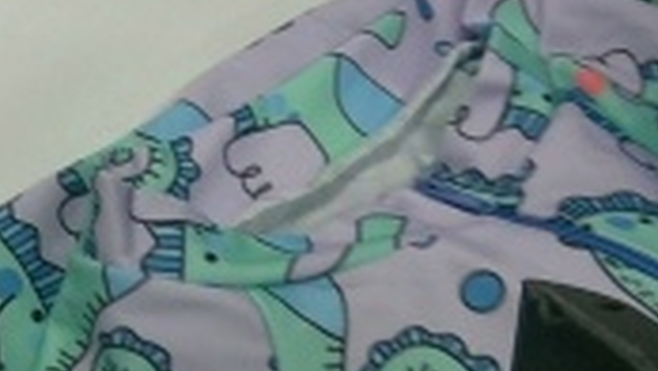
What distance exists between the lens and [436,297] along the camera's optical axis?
16.3 centimetres

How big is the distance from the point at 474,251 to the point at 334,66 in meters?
0.064

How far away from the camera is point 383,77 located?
0.699ft

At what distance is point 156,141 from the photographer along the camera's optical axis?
187 mm

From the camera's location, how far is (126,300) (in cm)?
14.6

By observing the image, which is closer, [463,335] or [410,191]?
[463,335]

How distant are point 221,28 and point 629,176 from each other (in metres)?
0.106

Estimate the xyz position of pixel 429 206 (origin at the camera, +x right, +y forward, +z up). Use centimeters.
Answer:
(2.1, 18.6, -0.5)

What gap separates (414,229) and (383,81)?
49mm

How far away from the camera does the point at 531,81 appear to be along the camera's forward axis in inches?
8.26

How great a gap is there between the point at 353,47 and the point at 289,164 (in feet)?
0.124

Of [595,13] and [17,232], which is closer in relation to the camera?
[17,232]

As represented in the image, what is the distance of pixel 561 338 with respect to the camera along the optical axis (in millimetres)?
94

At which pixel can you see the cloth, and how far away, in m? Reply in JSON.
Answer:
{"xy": [376, 202], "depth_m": 0.193}

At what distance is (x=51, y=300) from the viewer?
0.156 metres

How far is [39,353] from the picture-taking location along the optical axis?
146 mm

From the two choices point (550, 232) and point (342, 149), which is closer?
point (550, 232)

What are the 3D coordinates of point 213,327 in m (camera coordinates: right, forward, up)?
(-0.021, 0.146, -0.026)
